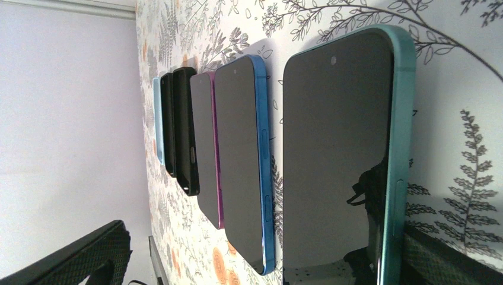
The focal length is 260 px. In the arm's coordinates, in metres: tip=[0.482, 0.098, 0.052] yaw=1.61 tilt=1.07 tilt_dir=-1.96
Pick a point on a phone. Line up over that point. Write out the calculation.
Phone: pixel (350, 77)
Going straight down, the gripper lands at: (324, 218)
Offset right in the picture ≈ 0.015 m
Offset up in the picture ≈ 0.058 m
Picture right, in the arm's axes = (cos(yaw), sin(yaw)) = (cos(1.61), sin(1.61)) = (-0.039, 0.999)
Picture up, in the arm's axes = (-sin(yaw), cos(yaw)) = (-0.999, -0.039)
Move = offset right · picture right + offset up · picture up = 0.015 · (-0.039, 0.999) + 0.058 · (-0.999, -0.039) = (-0.059, 0.013) m
Goal = tip + move = (0.482, 0.098) + (-0.059, 0.013) = (0.423, 0.111) m
Length of the move = √((-0.059)² + 0.013²) = 0.060 m
Lined up to begin with (within 0.02 m)? 0.060 ≥ 0.02, so no
